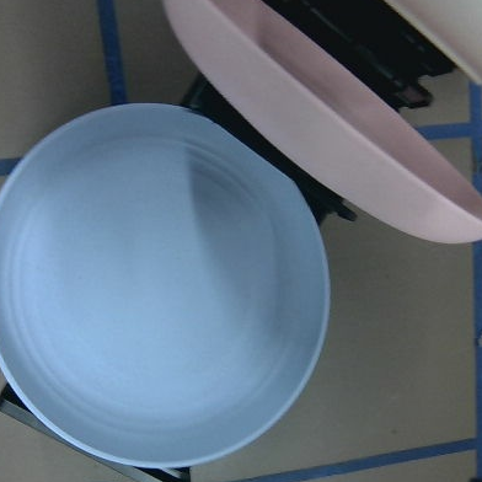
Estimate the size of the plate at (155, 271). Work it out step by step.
Physical span ≈ 20.0 cm
Edge pixels: (6, 180), (294, 398)
Apparent span = √((294 - 6)² + (398 - 180)²) = 361 px
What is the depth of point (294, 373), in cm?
34.9
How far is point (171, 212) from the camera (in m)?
0.35
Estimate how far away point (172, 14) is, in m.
0.21
